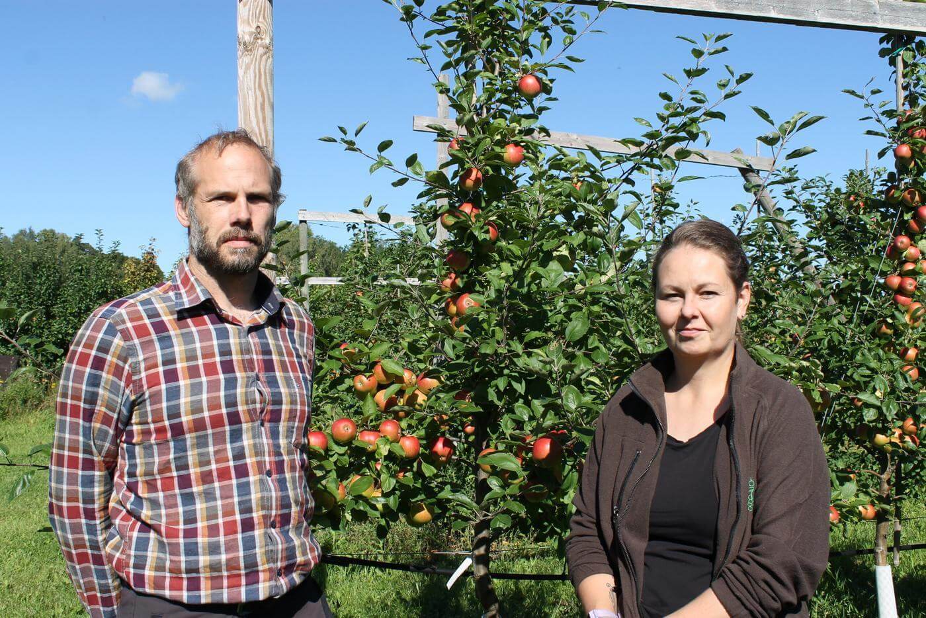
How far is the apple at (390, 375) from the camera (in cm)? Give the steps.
Edges: (374, 365), (402, 382)
Real span ≈ 8.7 cm
Span in pixels = √((402 − 374)² + (382 − 365)²) = 33 px
Focal length ≈ 760 px
Distance = focal length × real span / span in pixels = 760 × 8.7 / 33 = 200.4 cm
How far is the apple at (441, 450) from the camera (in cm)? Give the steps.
Edges: (441, 436), (441, 464)
Real span ≈ 7.9 cm
Span in pixels = 464 − 436 = 28 px
Distance = focal length × real span / span in pixels = 760 × 7.9 / 28 = 214.4 cm
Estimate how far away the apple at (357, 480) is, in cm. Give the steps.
Edges: (347, 486), (375, 486)
Real span ≈ 7.2 cm
Span in pixels = 375 − 347 = 28 px
Distance = focal length × real span / span in pixels = 760 × 7.2 / 28 = 195.4 cm
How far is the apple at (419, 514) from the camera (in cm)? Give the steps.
Edges: (406, 517), (432, 517)
Real span ≈ 7.3 cm
Span in pixels = 432 − 406 = 26 px
Distance = focal length × real span / span in pixels = 760 × 7.3 / 26 = 213.4 cm
